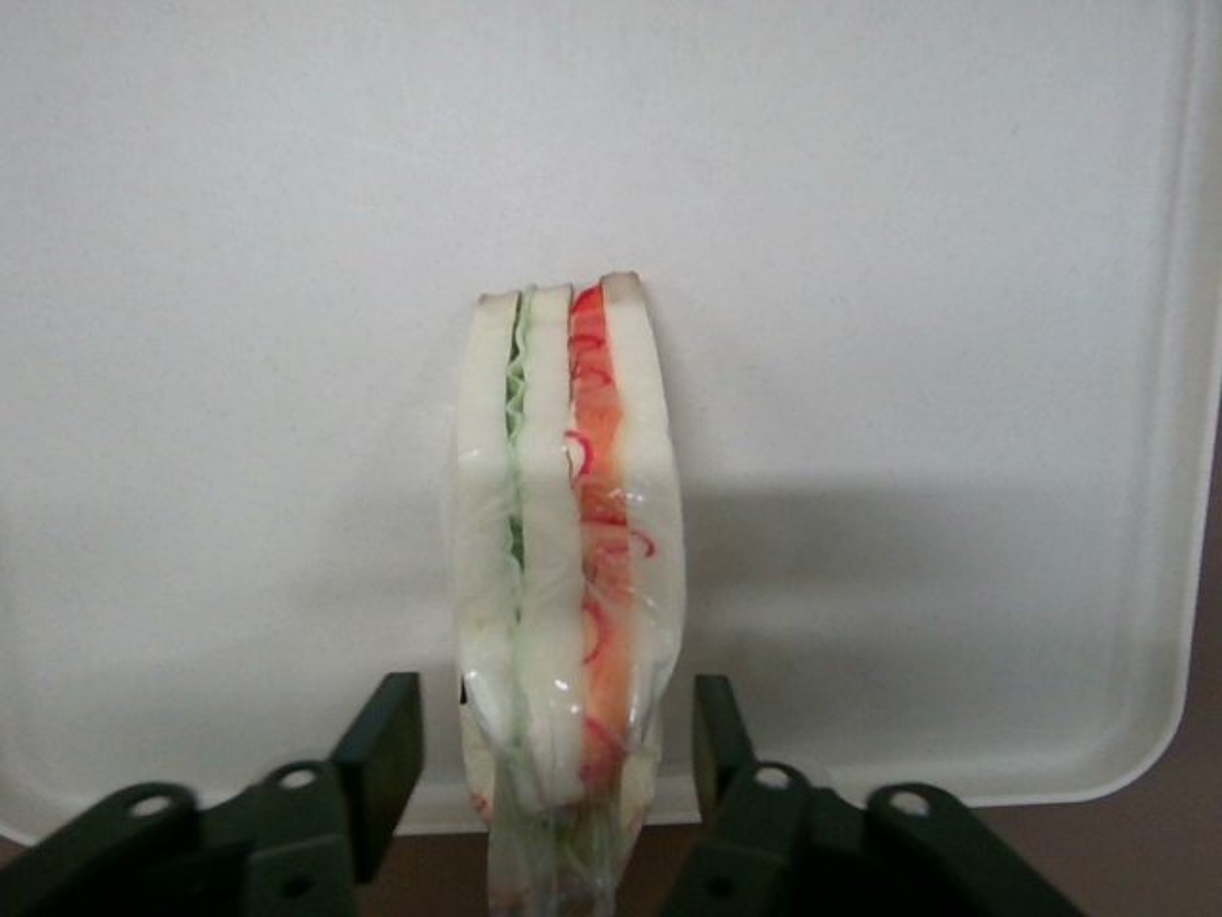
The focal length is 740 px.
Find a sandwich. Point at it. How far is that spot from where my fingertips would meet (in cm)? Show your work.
Where the fingertips would meet: pixel (561, 705), depth: about 16.3 cm
Sandwich: pixel (566, 537), depth: about 15.1 cm
Forward = object depth - fingertip depth = 15.1 - 16.3 = -1.2 cm
Right of the fingertips: about 0.2 cm
Down from the fingertips: about -3.8 cm
Distance = sqrt(forward^2 + right^2 + down^2) = sqrt((-1.2)^2 + 0.2^2 + (-3.8)^2) = 4.0 cm
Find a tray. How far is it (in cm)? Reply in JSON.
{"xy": [287, 287], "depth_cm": 20.8}
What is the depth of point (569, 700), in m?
0.139
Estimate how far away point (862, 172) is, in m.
0.208
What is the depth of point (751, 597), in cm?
22.8
